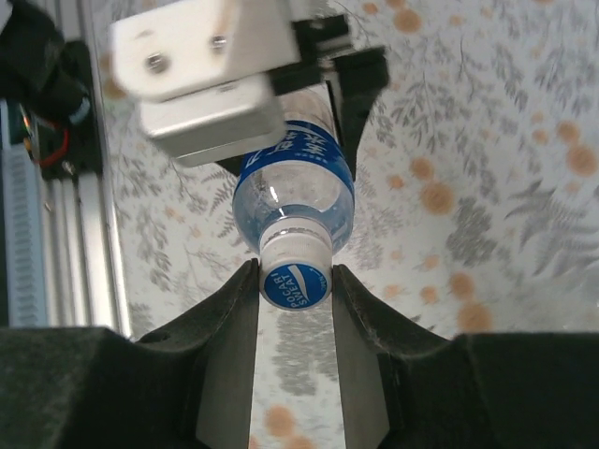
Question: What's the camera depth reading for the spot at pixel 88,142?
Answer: About 45.2 centimeters from the camera.

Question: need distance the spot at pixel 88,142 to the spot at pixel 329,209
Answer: Close to 40.8 centimeters.

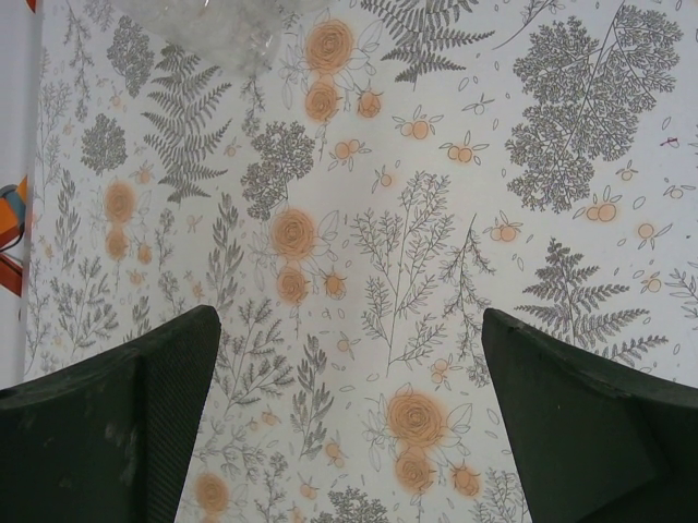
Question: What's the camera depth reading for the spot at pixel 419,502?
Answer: About 32.7 centimeters from the camera.

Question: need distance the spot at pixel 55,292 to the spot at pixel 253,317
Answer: Close to 25.5 centimeters.

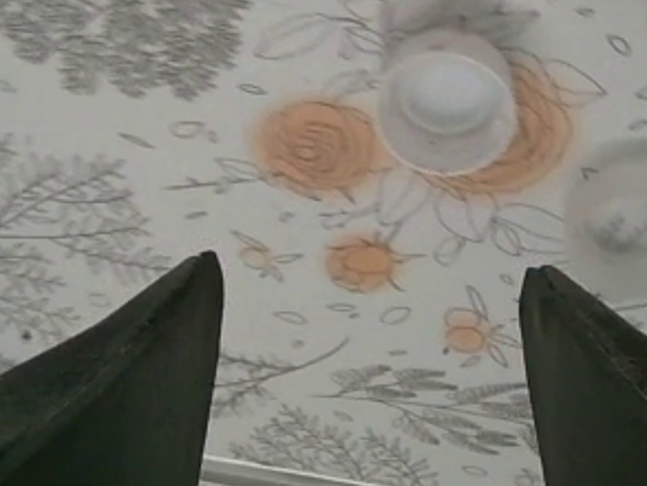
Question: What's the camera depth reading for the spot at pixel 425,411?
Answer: About 27.3 centimeters from the camera.

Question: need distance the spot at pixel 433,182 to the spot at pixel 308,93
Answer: Close to 3.8 centimeters.

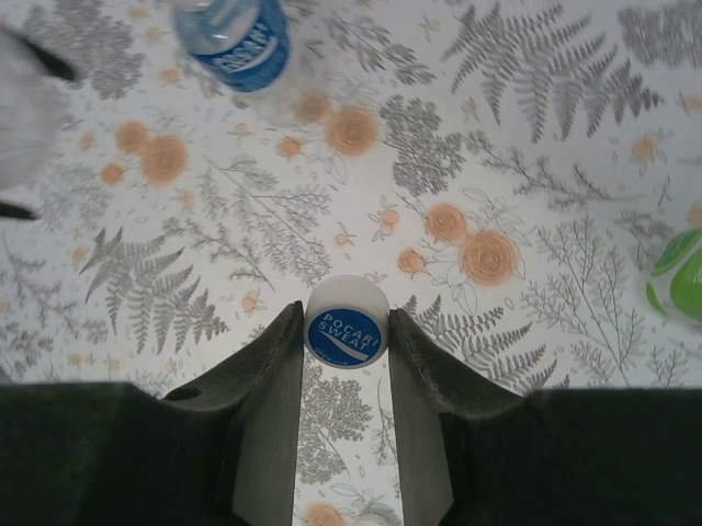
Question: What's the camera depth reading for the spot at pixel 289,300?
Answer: About 35.0 centimeters from the camera.

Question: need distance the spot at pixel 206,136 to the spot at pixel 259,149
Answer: Close to 5.3 centimeters.

